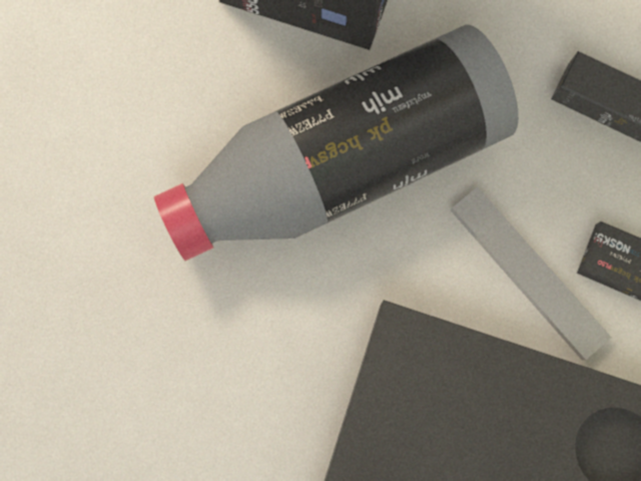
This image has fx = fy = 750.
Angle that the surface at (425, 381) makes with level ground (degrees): 0
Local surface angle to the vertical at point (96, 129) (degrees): 90
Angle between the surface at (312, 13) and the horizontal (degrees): 90
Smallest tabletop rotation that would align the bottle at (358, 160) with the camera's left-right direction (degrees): 26
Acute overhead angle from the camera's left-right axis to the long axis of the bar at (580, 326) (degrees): 51
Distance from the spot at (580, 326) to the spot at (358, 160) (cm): 12.3
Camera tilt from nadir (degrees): 12
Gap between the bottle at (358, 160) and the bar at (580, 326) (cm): 1.6
